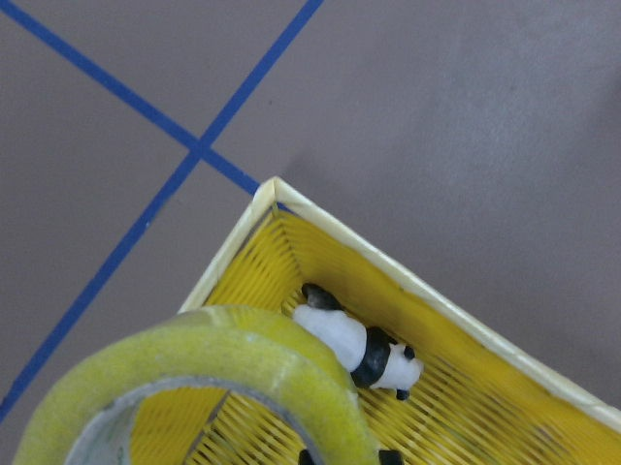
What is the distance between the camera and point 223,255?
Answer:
232mm
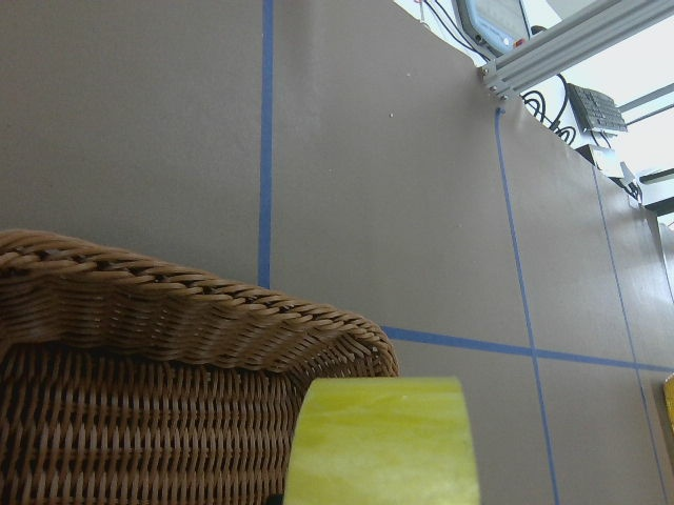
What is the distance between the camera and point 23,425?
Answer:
218mm
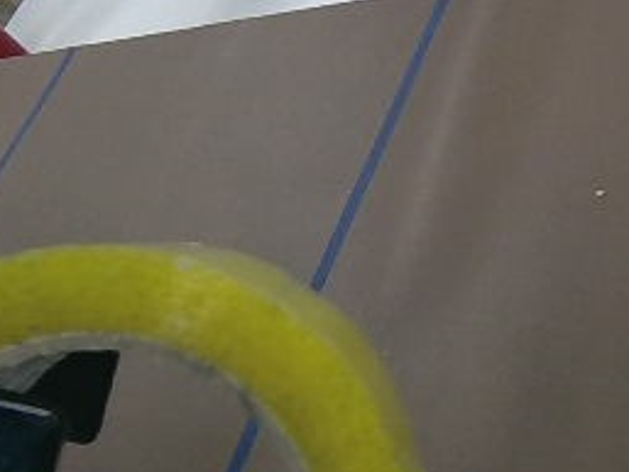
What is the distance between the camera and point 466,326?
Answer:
535mm
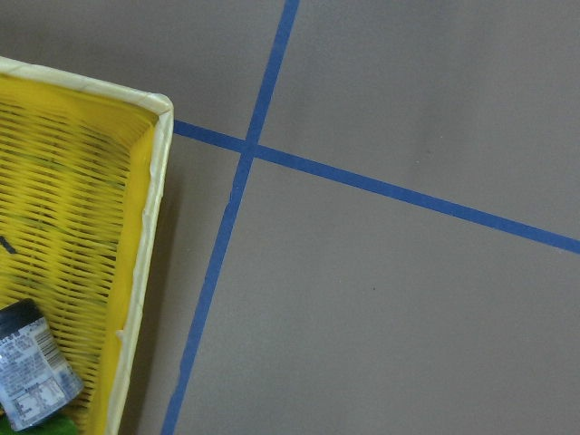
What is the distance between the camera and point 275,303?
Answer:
332mm
